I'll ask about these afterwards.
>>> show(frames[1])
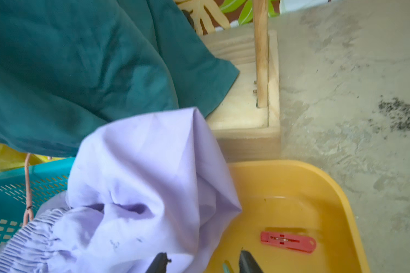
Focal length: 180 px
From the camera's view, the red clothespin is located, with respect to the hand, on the right.
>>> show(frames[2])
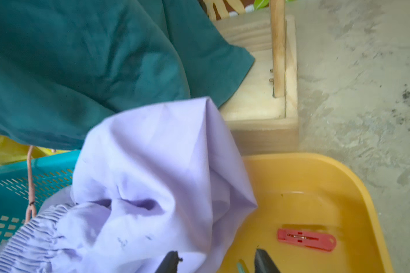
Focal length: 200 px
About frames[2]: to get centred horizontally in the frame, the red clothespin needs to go left.
